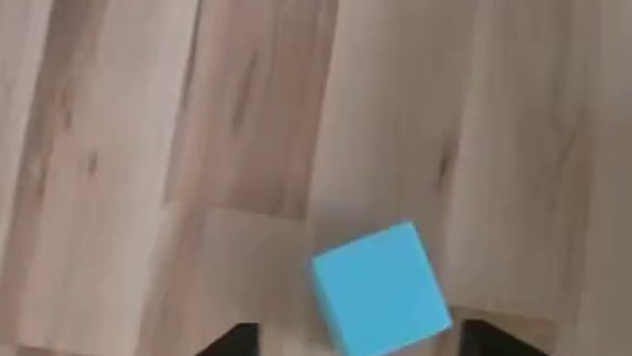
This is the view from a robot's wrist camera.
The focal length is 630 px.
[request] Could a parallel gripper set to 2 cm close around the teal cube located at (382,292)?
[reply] No
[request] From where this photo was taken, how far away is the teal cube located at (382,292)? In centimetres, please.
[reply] 16.5 cm
